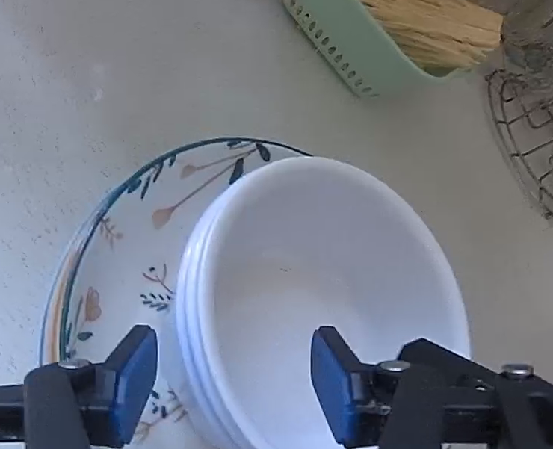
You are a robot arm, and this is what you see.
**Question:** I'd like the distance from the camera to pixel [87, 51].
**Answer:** Approximately 27.1 cm.

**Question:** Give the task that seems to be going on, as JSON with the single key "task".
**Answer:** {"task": "stacking or unstacking bowls and plates"}

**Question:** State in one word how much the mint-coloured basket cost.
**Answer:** Unknown

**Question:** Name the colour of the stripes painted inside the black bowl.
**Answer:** The bowl is plain white, without stripes.

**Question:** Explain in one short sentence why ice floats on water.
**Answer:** Ice floats because it is less dense than liquid water.

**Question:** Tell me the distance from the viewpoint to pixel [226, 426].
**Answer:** Close to 15.3 cm.

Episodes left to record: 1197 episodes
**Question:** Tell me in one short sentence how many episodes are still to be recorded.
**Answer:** There are 1197 episodes left to record.

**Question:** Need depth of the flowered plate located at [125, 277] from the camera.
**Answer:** It's about 20.8 cm away.

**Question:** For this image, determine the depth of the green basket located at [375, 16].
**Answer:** That's 34.8 cm.

